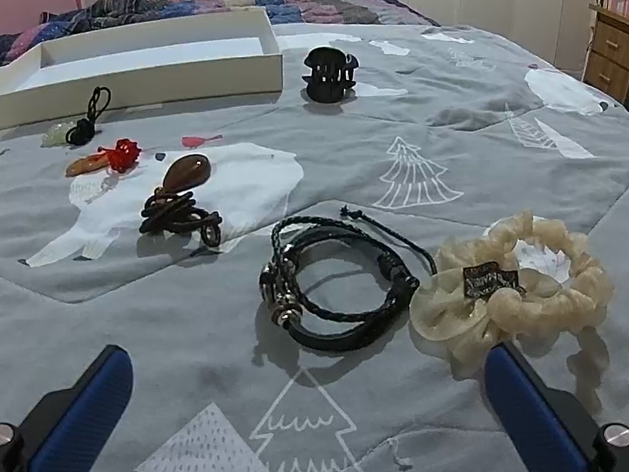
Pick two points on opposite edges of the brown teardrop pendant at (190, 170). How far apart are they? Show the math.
Actual size ≈ 3.1 cm
Opposite edges: (162, 182), (210, 163)
Size in the image = sqrt((210 - 162)^2 + (182 - 163)^2) = 52 px
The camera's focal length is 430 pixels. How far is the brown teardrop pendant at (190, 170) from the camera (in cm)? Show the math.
Distance from the camera = focal length * actual size / size in the image = 430 * 3.1 / 52 = 25.6 cm
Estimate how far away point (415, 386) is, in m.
0.14
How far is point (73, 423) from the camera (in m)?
0.07
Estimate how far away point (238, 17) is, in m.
0.52
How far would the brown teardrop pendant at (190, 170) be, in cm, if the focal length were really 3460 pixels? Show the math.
Distance from the camera = focal length * actual size / size in the image = 3460 * 3.1 / 52 = 206.3 cm
